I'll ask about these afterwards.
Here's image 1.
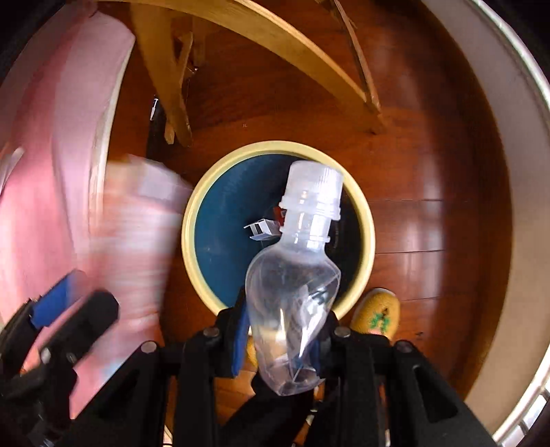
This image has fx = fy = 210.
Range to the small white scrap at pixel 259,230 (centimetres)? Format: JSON {"estimate_cm": 39}
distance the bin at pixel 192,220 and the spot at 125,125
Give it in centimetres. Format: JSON {"estimate_cm": 30}
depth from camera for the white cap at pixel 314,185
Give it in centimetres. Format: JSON {"estimate_cm": 10}
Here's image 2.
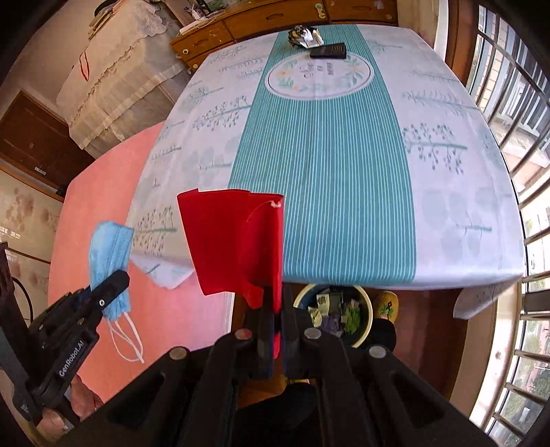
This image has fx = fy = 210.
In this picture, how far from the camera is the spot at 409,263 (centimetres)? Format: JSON {"estimate_cm": 18}
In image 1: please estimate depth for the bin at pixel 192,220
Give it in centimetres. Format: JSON {"estimate_cm": 28}
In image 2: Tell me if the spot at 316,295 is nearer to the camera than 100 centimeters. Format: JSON {"estimate": true}
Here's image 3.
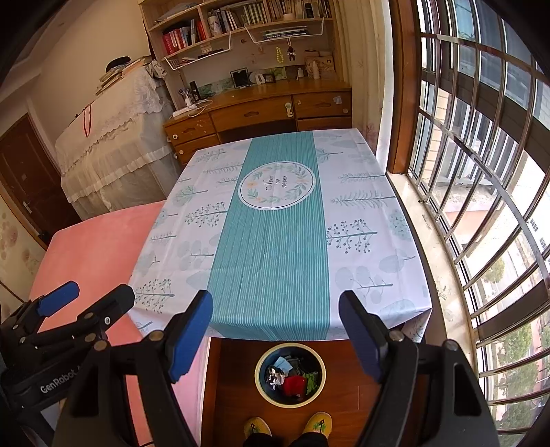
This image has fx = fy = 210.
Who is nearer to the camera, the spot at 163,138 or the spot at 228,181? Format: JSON {"estimate": "spot at 228,181"}
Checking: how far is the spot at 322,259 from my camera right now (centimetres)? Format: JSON {"estimate_cm": 38}
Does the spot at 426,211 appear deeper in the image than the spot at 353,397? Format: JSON {"estimate": true}
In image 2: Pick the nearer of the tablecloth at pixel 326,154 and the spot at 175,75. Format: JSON {"estimate": "tablecloth at pixel 326,154"}
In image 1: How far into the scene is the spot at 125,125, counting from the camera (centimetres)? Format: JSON {"estimate_cm": 32}
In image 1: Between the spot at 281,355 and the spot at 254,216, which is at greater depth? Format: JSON {"estimate": "spot at 254,216"}
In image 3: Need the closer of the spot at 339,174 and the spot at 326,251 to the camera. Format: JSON {"estimate": "spot at 326,251"}
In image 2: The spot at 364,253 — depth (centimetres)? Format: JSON {"estimate_cm": 20}
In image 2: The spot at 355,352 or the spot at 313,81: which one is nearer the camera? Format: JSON {"estimate": "spot at 355,352"}
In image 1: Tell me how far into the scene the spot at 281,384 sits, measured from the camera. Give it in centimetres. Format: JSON {"estimate_cm": 9}
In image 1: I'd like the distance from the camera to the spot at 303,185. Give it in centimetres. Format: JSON {"estimate_cm": 10}
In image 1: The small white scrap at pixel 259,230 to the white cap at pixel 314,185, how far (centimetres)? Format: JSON {"estimate_cm": 29}
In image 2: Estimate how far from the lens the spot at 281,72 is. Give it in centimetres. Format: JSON {"estimate_cm": 33}
